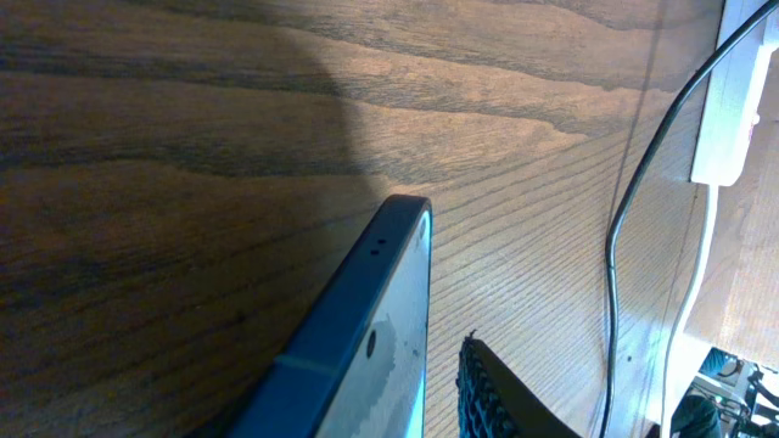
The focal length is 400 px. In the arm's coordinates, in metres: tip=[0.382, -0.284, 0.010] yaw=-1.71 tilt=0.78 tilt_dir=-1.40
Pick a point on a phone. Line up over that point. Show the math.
Phone: pixel (342, 387)
Spot straight below the gripper: (388, 359)
Error right in the picture ≈ -0.030 m
Error up in the picture ≈ 0.020 m, ignoring height (the point only appears below the landing spot because of the viewpoint)
Picture right, in the arm's axes = (cos(yaw), sin(yaw)) = (cos(-1.71), sin(-1.71)) = (-0.139, -0.990)
Picture up, in the arm's axes = (-sin(yaw), cos(yaw)) = (0.990, -0.139)
Move = error right × picture right + error up × picture up = -0.030 × (-0.139, -0.990) + 0.020 × (0.990, -0.139) = (0.024, 0.027) m
New position = tip + move = (0.382, -0.284) + (0.024, 0.027) = (0.406, -0.257) m
Length of the move = √(0.024² + 0.027²) = 0.036 m
Lined up before the move (within 0.02 m)? 0.036 ≥ 0.02, so no
